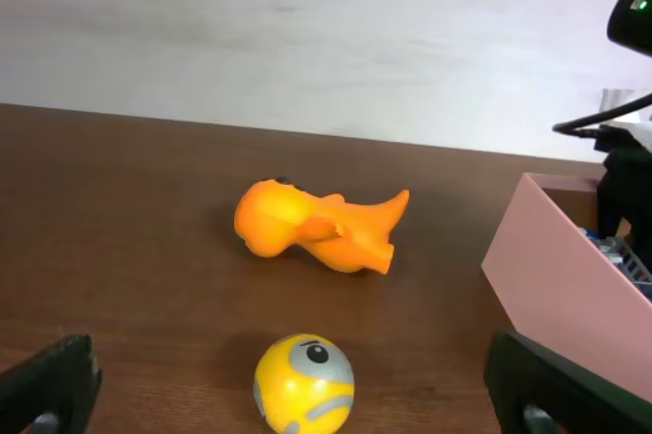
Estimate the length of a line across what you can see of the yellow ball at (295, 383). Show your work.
Real size: about 5.6 cm
Edges: (254, 383), (354, 383)
Size in the image = 354 - 254 = 100 px
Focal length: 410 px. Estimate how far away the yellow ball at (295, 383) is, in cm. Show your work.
Depth = focal length * real size / size in the image = 410 * 5.6 / 100 = 23.0 cm
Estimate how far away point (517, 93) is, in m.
0.58
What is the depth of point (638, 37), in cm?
25.2
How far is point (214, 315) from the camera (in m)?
0.31
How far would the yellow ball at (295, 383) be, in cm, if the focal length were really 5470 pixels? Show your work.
Depth = focal length * real size / size in the image = 5470 * 5.6 / 100 = 306.3 cm
